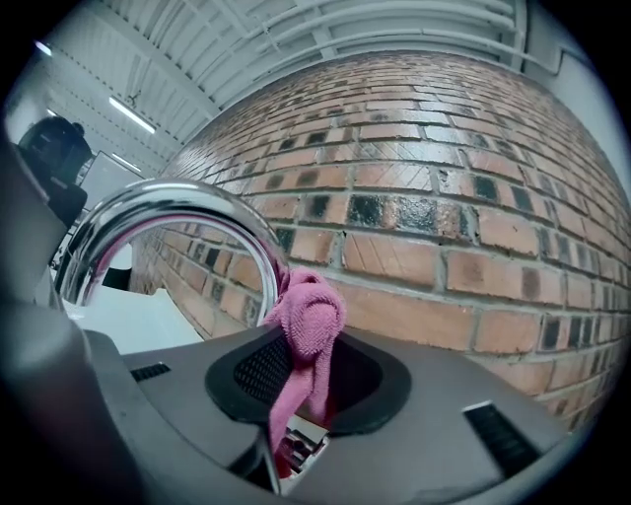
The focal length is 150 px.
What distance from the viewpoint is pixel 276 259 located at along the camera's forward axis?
103 mm

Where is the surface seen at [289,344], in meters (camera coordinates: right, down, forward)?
(-0.015, 0.065, 0.092)

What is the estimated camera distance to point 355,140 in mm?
235

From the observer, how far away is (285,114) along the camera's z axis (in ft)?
1.277

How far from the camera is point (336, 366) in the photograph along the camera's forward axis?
0.277ft

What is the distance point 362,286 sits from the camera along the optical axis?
0.539 feet

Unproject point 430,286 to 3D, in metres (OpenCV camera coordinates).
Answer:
(0.130, 0.039, 0.134)

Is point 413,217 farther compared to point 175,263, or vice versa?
point 175,263

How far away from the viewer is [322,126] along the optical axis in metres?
0.286

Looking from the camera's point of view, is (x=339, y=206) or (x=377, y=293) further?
(x=339, y=206)

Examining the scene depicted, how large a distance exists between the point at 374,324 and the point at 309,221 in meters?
0.163

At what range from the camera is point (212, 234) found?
322mm

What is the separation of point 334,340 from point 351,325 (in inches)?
3.05

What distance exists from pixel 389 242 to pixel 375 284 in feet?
0.177

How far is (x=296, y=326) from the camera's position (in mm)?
88

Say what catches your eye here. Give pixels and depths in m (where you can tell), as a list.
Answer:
- pink cloth (309, 320): 0.089 m
- faucet (169, 203)

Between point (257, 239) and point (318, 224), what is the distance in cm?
13.3

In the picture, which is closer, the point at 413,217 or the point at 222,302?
the point at 413,217
